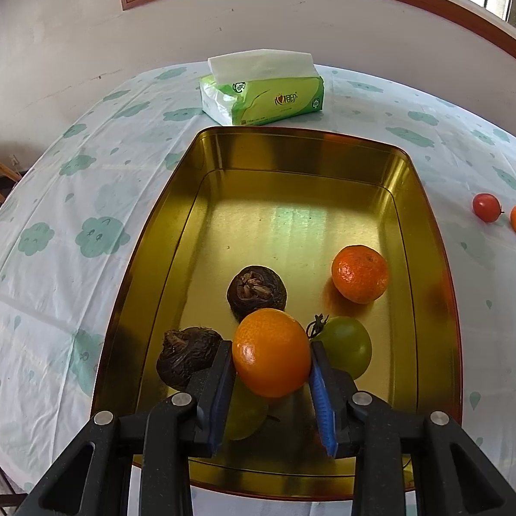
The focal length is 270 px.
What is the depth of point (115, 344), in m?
0.11
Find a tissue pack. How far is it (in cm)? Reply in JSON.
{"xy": [252, 88], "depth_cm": 23.1}
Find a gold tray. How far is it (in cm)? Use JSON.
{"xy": [281, 198], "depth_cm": 21.4}
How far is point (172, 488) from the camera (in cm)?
4.2
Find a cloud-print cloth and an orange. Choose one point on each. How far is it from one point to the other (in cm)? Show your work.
Cloud-print cloth: at (70, 253), depth ≈ 19.1 cm
Orange: at (271, 352), depth ≈ 9.8 cm
Difference across the image ≈ 19.0 cm
Depth difference = 19.1 - 9.8 = 9.3 cm
Distance = sqrt(difference across the image^2 + depth difference^2) = sqrt(19.0^2 + 9.3^2) = 21.2 cm
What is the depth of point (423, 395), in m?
0.13
